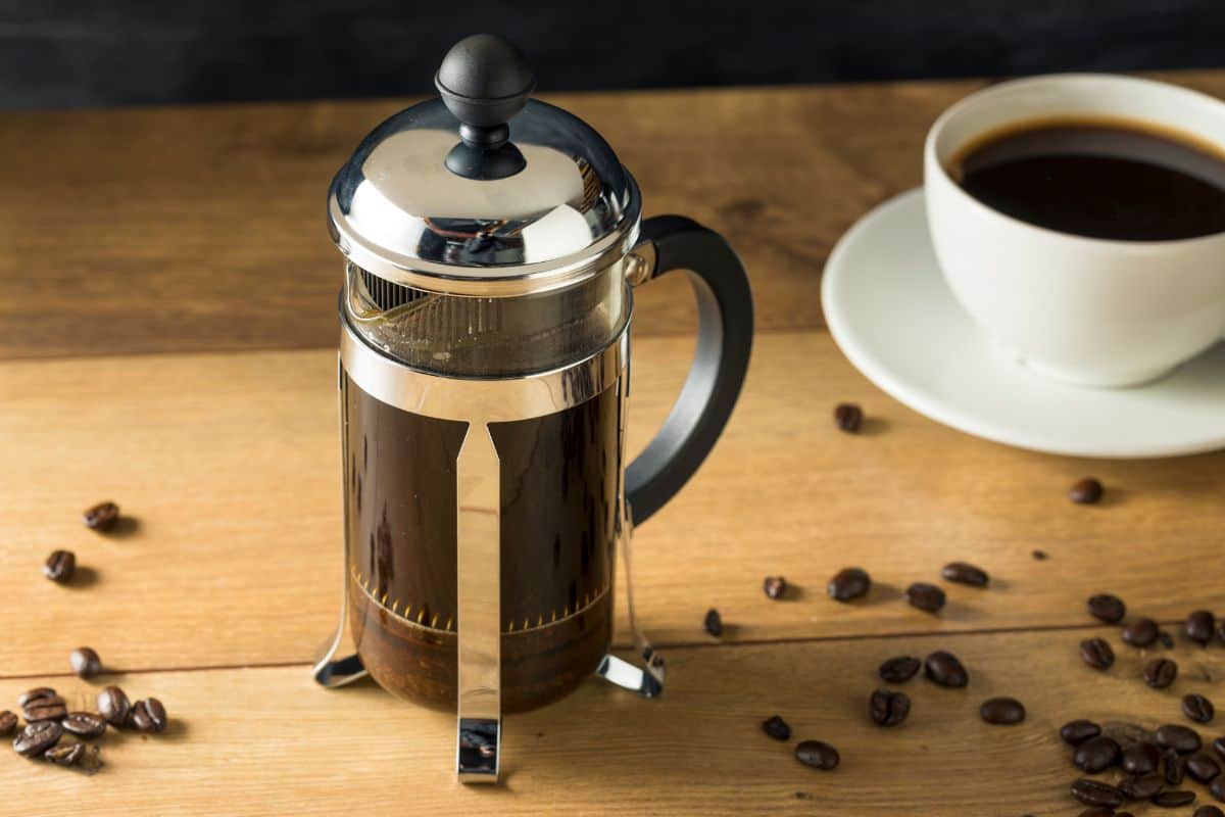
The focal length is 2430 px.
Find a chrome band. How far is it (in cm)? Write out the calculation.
Position in the image: (476, 390)
Endpoints: (350, 378), (610, 385)
Size in pixels = √((610 − 350)² + (385 − 378)²) = 260 px
True size ≈ 6.8 cm
Distance = focal length × true size / size in pixels = 2430 × 6.8 / 260 = 63.6 cm
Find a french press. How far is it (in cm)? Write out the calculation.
Position in the image: (503, 396)
Endpoints: (485, 775), (516, 53)
Size in pixels = √((516 − 485)² + (775 − 53)²) = 723 px
True size ≈ 19.1 cm
Distance = focal length × true size / size in pixels = 2430 × 19.1 / 723 = 64.2 cm
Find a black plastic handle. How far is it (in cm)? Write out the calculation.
Position in the image: (708, 361)
Endpoints: (649, 517), (716, 233)
Size in pixels = √((716 − 649)² + (517 − 233)²) = 292 px
True size ≈ 8.4 cm
Distance = focal length × true size / size in pixels = 2430 × 8.4 / 292 = 69.9 cm
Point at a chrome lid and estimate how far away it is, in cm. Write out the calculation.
Position in the image: (483, 186)
Endpoints: (331, 189), (635, 186)
Size in pixels = √((635 − 331)² + (189 − 186)²) = 304 px
True size ≈ 7.6 cm
Distance = focal length × true size / size in pixels = 2430 × 7.6 / 304 = 60.8 cm
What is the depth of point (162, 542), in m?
0.767
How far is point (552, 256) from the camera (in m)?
0.605
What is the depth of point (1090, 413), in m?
0.813
